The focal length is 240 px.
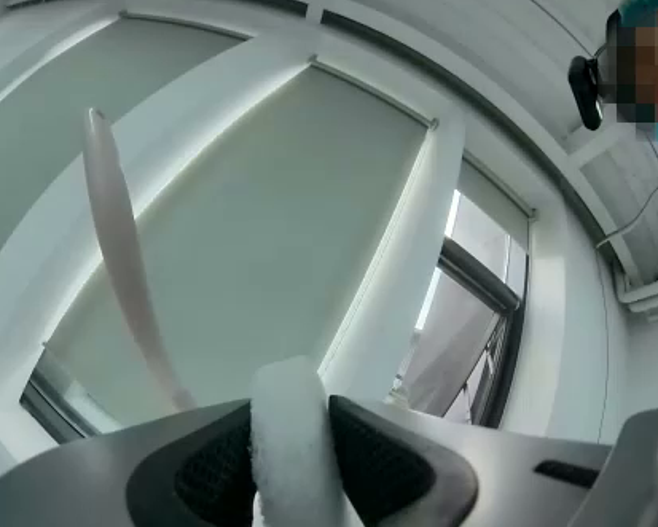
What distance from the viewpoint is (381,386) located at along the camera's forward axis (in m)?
0.517

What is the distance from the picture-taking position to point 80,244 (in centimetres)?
48.6

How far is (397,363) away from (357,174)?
2.425ft

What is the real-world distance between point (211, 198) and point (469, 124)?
1373 millimetres

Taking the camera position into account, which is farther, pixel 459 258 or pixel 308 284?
pixel 459 258

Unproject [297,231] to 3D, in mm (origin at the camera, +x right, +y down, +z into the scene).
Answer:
(-106, -108, 802)

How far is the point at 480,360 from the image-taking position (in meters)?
1.122

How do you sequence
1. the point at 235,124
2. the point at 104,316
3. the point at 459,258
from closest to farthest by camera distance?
the point at 104,316 → the point at 235,124 → the point at 459,258

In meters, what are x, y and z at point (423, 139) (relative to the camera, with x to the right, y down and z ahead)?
(0.505, -0.660, 1.197)

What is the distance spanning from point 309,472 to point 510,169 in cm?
171.0

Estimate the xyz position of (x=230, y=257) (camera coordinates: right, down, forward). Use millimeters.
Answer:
(-305, -23, 708)

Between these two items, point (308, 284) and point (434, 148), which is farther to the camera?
point (434, 148)

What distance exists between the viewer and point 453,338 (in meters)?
1.369

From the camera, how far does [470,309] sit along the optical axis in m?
1.383

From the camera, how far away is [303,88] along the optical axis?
1.090 meters

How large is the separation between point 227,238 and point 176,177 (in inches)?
12.54

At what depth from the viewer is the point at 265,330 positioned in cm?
66.6

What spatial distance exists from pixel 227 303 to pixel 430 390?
123.1cm

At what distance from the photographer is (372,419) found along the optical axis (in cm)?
8.1

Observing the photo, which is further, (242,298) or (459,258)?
(459,258)

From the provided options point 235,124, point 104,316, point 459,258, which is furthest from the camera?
point 459,258

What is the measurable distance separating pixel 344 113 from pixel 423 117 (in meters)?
0.479

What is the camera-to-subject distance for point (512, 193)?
1314 millimetres
